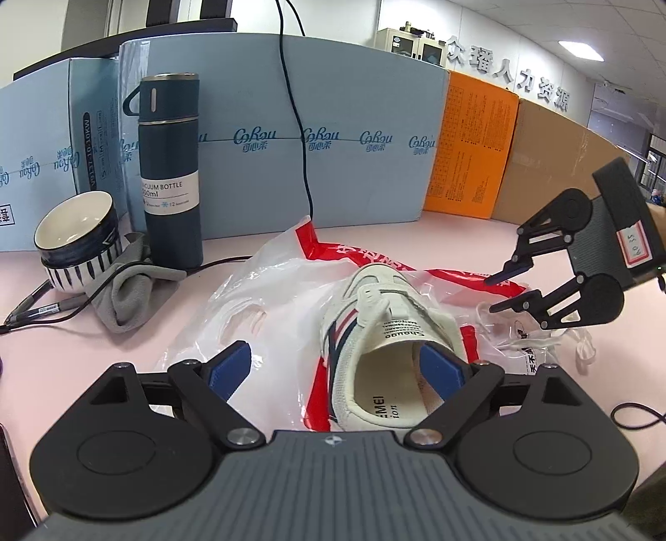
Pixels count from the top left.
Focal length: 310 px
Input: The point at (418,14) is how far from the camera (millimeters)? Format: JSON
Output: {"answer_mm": 3004}
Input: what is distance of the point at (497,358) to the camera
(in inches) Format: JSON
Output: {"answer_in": 10.7}
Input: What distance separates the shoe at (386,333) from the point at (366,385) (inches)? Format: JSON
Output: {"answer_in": 1.8}
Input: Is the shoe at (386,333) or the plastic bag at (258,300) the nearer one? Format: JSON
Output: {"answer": "shoe"}
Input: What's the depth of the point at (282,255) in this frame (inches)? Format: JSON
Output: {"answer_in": 13.6}
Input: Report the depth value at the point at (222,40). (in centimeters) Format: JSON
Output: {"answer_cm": 27.0}
